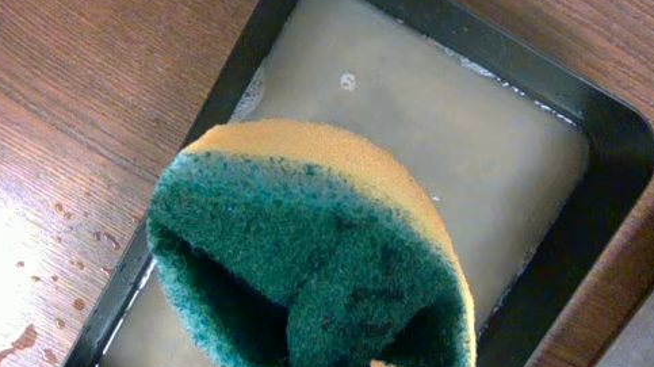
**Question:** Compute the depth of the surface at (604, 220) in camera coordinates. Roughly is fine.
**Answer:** Approx. 21cm

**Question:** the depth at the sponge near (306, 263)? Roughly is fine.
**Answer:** Approx. 7cm

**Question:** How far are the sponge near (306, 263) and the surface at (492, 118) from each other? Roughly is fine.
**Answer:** Approx. 19cm

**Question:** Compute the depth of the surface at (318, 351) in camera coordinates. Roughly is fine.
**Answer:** Approx. 7cm

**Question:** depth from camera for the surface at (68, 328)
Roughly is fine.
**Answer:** Approx. 24cm

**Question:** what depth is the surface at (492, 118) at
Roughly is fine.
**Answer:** Approx. 23cm

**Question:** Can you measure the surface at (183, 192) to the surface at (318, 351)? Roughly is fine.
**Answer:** Approx. 3cm

